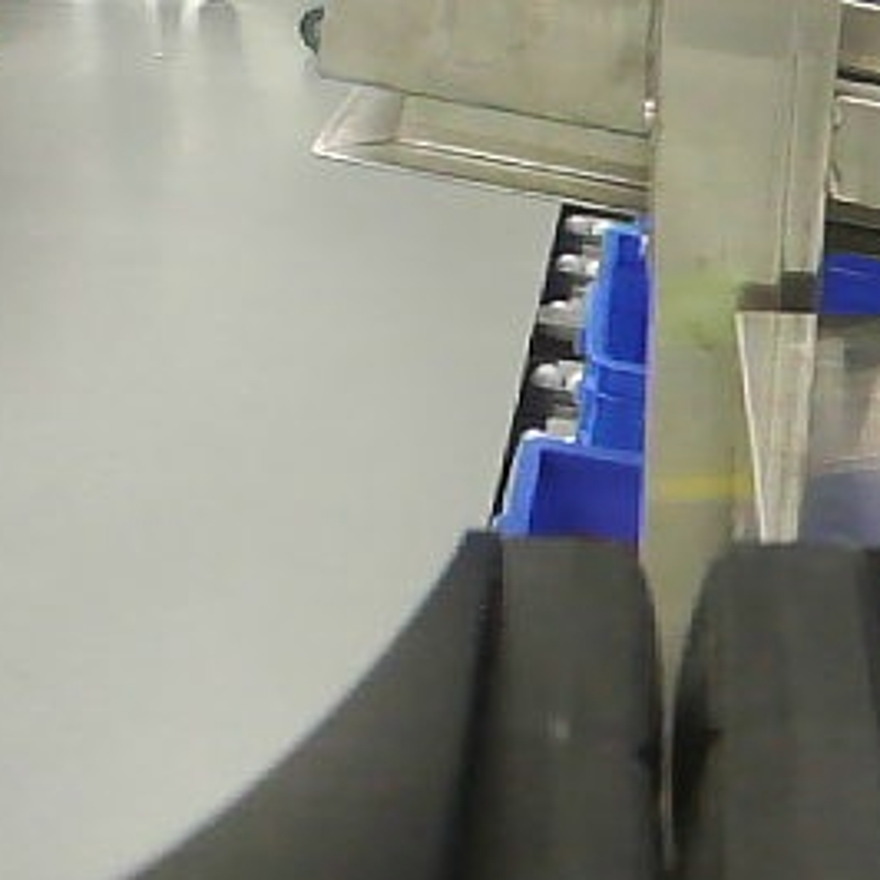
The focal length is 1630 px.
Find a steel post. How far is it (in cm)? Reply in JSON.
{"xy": [762, 8], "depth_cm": 55.0}
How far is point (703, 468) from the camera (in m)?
0.604
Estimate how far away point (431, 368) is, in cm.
226.2
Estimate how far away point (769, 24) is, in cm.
55.2
